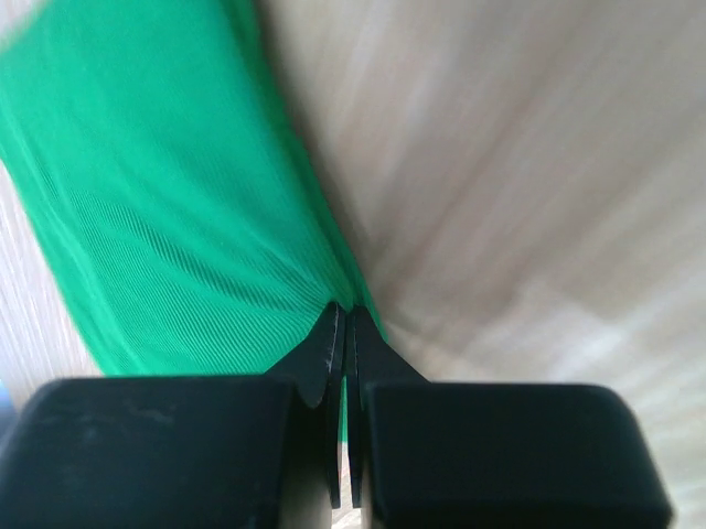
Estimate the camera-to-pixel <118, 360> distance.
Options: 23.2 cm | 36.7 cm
23.2 cm
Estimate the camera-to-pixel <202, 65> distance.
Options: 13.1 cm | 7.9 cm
13.1 cm
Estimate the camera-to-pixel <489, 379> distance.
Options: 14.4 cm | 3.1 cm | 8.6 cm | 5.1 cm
14.4 cm
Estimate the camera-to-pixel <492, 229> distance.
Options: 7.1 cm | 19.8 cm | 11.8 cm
11.8 cm
